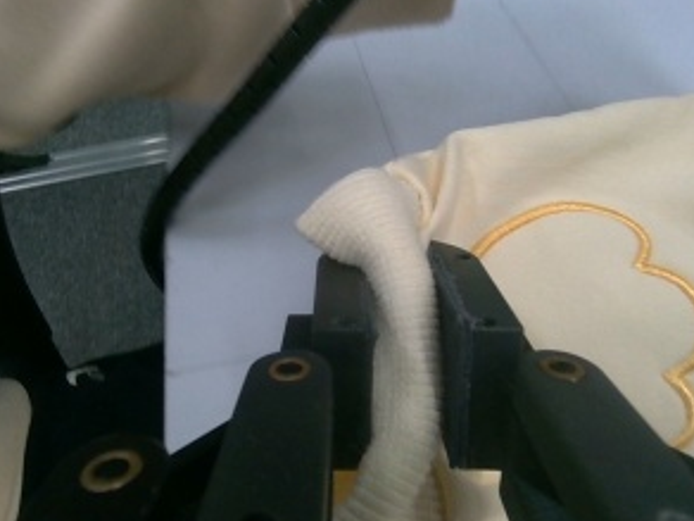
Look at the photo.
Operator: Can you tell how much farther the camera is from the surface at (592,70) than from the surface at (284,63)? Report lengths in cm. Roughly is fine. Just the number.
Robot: 9
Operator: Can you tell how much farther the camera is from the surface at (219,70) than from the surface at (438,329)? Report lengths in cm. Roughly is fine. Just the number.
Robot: 13
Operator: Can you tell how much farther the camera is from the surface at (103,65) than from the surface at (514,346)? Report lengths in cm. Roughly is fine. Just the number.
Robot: 12
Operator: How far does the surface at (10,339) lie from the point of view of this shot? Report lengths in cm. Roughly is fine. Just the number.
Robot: 33
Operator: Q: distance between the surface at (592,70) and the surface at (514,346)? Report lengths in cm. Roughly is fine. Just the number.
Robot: 25
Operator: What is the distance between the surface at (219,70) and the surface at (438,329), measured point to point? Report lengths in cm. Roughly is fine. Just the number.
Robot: 17
